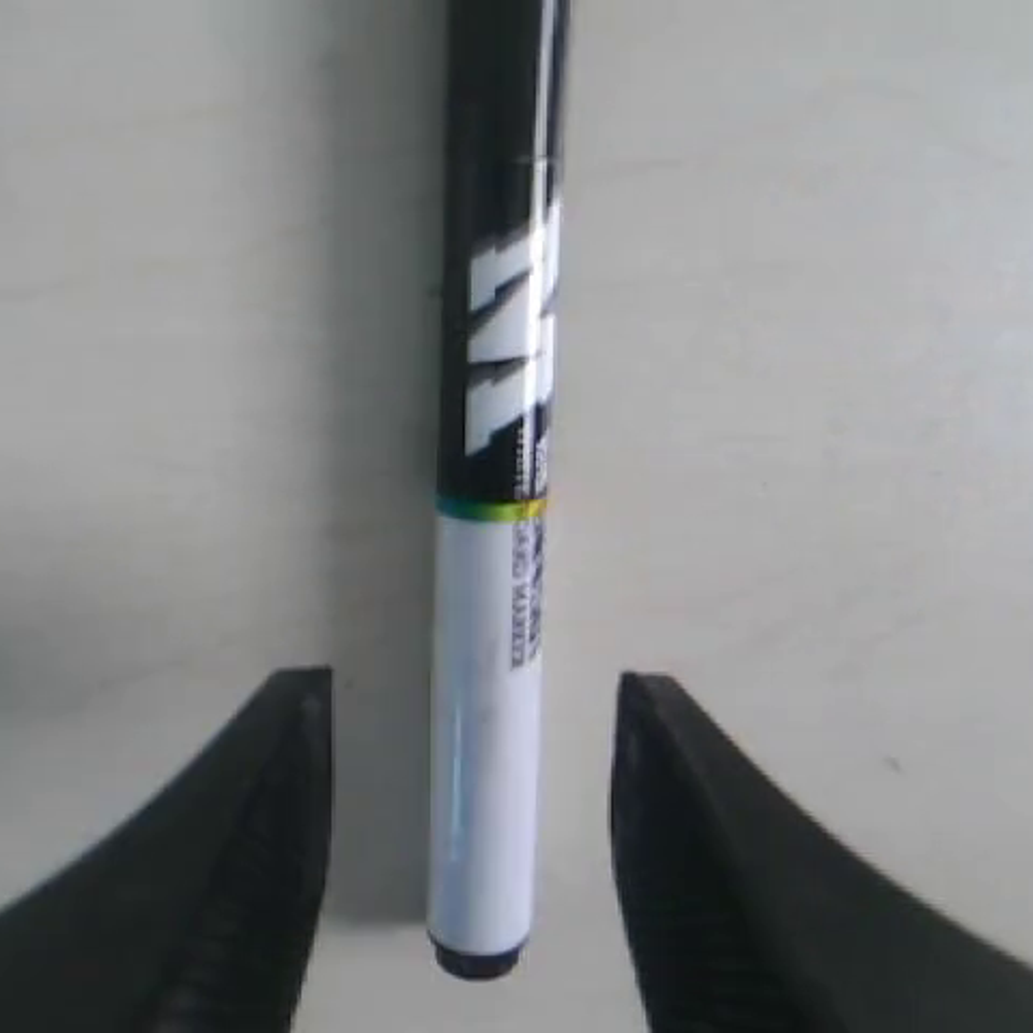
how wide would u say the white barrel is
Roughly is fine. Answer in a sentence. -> It measures about 14 millimetres.
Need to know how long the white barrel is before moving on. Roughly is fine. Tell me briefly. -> Maybe 61 millimetres.
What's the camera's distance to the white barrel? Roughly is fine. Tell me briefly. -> Roughly 140 millimetres from the viewpoint.
